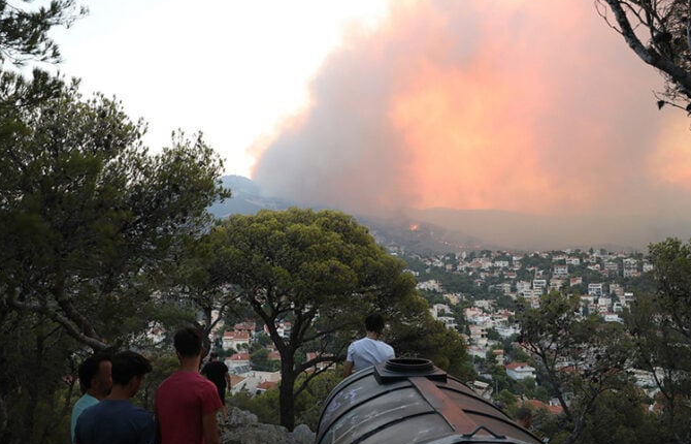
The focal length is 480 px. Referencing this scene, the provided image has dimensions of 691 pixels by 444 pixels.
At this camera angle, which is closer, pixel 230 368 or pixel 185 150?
pixel 185 150

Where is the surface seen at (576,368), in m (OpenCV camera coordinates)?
(10.45, 6.63, 22.35)

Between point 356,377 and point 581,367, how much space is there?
2133 cm

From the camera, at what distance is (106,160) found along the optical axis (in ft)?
32.6

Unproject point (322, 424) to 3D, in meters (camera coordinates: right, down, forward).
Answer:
(-0.28, 2.37, 5.69)

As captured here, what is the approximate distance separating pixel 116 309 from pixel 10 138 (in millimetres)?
3711

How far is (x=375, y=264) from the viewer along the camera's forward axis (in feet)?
61.2

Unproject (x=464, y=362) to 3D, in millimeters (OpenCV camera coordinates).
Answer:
(5373, 6368, 22128)

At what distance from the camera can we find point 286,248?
59.1 ft

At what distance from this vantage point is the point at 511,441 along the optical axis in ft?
11.3

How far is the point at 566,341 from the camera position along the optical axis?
20.4m

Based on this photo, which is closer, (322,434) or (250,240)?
(322,434)

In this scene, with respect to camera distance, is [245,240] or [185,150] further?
[245,240]

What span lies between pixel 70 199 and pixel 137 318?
22.8 ft

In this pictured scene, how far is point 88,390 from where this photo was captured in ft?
12.9

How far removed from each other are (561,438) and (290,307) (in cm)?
1571

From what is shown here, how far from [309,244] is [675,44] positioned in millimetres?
12404

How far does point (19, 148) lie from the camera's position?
331 inches

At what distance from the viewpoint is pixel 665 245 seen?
19.5 m

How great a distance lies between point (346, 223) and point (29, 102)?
1354cm

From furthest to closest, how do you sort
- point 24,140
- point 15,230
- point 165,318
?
point 165,318
point 24,140
point 15,230

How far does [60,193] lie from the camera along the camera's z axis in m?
7.99

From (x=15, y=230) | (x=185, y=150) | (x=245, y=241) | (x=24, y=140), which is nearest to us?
(x=15, y=230)
